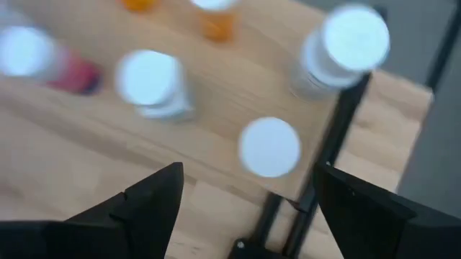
What movement along the gripper's own three axes takes its tips to the white bottle at column 344, row 50?
A. 7cm left, 5cm up and 7cm forward B. 7cm right, 5cm up and 7cm forward C. 7cm right, 5cm down and 7cm forward D. 7cm left, 5cm down and 7cm forward
Answer: B
What movement along the gripper's own three axes takes its tips to the small bottle at column 153, row 88?
A. 6cm right, 3cm up and 6cm forward B. 6cm left, 3cm up and 6cm forward C. 6cm right, 3cm down and 6cm forward D. 6cm left, 3cm down and 6cm forward
Answer: B
Is the white cap at column 269, row 148 sitting left or right of the fingertips?
A. left B. right
Answer: B
